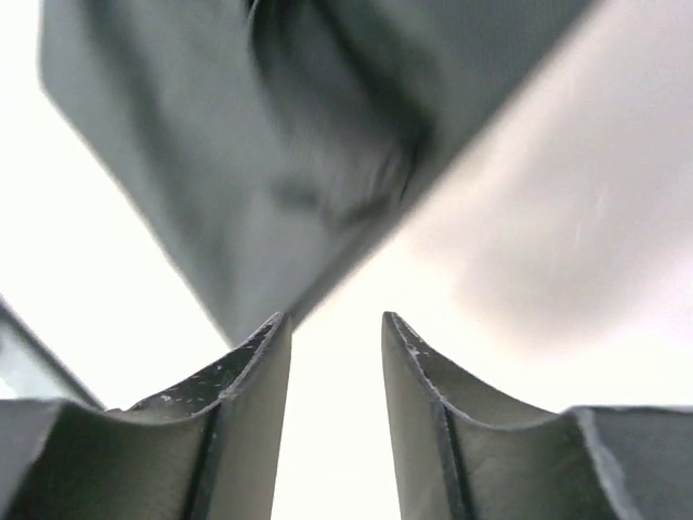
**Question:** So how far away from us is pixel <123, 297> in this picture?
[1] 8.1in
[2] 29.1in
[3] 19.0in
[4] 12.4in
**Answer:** 4

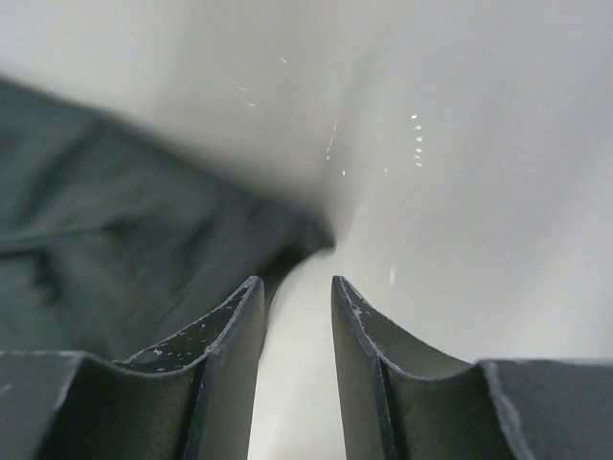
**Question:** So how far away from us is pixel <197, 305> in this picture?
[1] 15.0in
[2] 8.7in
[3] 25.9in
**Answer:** 2

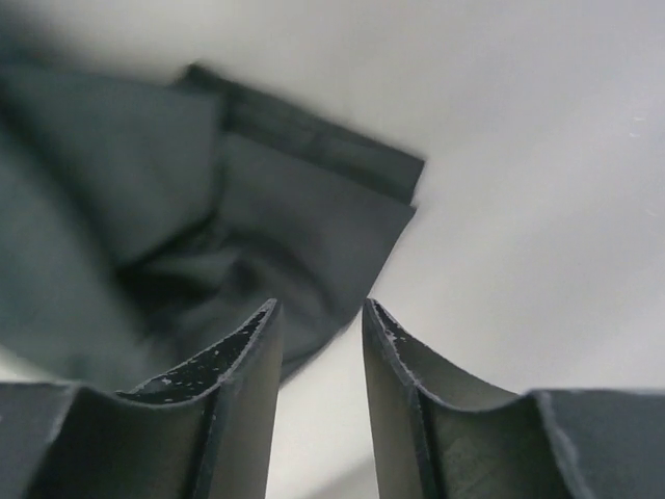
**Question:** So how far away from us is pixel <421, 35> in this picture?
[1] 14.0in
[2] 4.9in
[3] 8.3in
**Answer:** 3

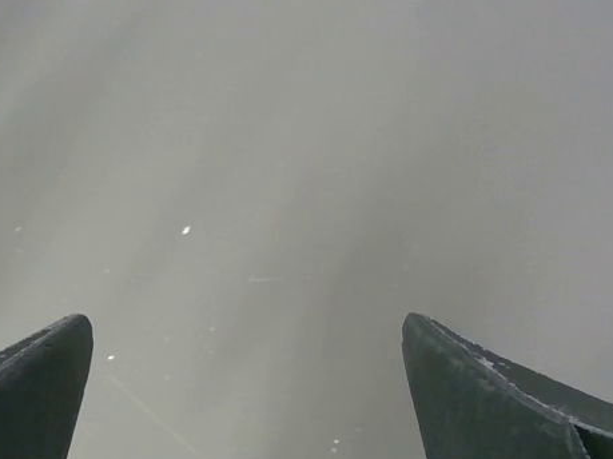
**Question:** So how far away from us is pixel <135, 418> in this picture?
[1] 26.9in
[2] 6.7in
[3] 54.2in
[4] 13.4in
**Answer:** 4

